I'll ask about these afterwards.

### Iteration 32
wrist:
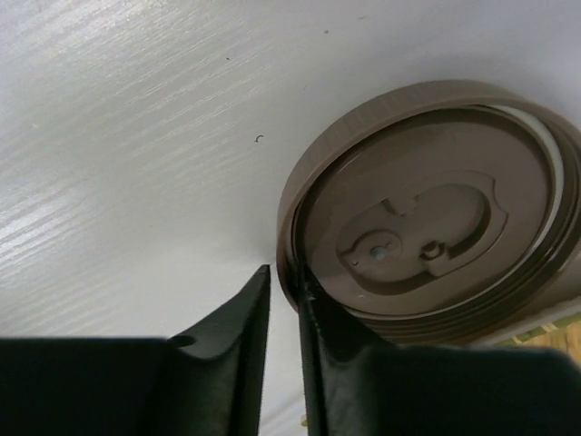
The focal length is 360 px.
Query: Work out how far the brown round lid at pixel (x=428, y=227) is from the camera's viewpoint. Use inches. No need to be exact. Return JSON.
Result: {"result_in": 5}
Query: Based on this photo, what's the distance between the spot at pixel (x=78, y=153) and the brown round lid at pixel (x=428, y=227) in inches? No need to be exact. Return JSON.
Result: {"result_in": 5}
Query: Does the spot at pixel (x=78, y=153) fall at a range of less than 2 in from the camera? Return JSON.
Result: {"result": false}

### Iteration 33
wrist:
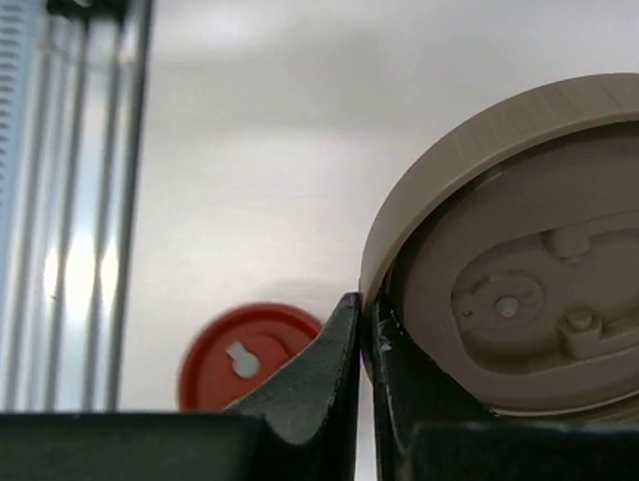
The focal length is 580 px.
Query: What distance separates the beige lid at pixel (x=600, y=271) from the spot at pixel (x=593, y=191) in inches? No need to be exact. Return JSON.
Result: {"result_in": 1}
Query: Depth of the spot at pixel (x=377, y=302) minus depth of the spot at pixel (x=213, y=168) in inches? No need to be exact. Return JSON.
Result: {"result_in": -14}
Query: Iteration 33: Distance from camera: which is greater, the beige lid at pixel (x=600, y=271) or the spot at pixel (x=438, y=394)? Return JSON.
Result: {"result": "beige lid at pixel (x=600, y=271)"}
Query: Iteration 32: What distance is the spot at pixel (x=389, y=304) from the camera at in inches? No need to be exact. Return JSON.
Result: {"result_in": 6}
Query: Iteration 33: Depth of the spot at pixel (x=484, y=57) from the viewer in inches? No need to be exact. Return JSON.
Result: {"result_in": 19}
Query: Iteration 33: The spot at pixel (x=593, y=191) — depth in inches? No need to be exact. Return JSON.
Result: {"result_in": 5}
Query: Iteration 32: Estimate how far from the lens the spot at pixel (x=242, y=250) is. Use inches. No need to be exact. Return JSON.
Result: {"result_in": 6}
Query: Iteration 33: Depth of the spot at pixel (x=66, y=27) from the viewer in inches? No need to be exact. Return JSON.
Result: {"result_in": 20}
